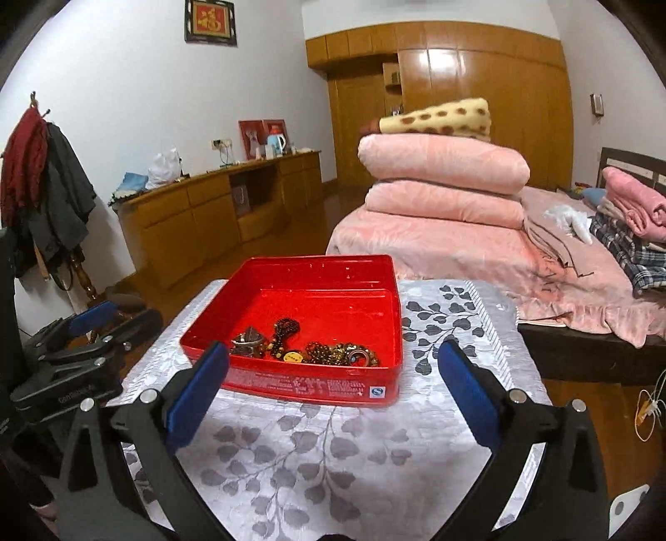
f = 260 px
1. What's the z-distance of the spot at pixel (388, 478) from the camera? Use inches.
About 6.6 in.
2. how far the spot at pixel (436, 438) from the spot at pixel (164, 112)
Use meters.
About 2.402 m.
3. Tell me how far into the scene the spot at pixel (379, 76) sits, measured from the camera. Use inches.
About 114.0 in.
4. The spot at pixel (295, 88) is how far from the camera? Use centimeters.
About 273.3 cm.
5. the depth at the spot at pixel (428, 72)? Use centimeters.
About 225.5 cm.
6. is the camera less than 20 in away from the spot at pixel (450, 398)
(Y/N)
Y.
